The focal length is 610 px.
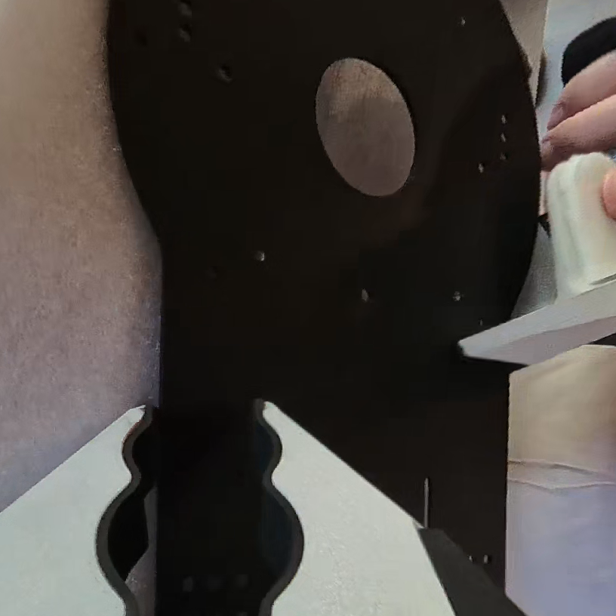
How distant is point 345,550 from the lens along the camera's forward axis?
8.6cm

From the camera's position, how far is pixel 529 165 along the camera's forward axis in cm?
25.6

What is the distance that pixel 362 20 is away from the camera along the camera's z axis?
0.708ft

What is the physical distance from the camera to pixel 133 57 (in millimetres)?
162

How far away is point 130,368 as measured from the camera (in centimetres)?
14.4

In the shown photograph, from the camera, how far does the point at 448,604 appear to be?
0.078 metres

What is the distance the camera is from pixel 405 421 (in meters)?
0.199
